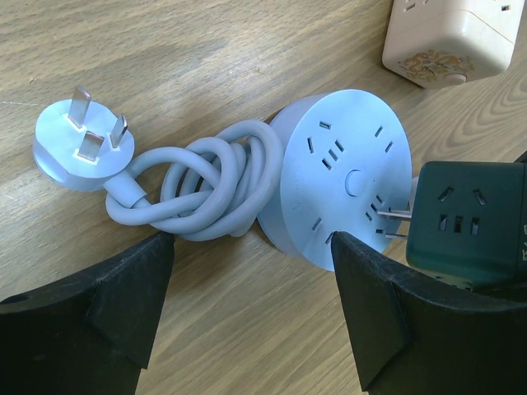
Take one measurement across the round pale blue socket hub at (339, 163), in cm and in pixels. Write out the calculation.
Actual size ~ 9.5 cm
Edge pixels: (325, 268), (349, 90)
Size in pixels = sqrt((349 - 325)**2 + (268 - 90)**2) = 180 px
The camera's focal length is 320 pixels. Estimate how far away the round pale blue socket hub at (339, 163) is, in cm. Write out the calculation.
Depth = focal length * actual size / size in pixels = 320 * 9.5 / 180 = 16.9 cm
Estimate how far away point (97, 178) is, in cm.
12.3
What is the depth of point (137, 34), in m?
0.15
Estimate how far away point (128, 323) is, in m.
0.10
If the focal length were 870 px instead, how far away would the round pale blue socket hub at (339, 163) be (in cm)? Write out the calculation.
Depth = focal length * actual size / size in pixels = 870 * 9.5 / 180 = 45.9 cm
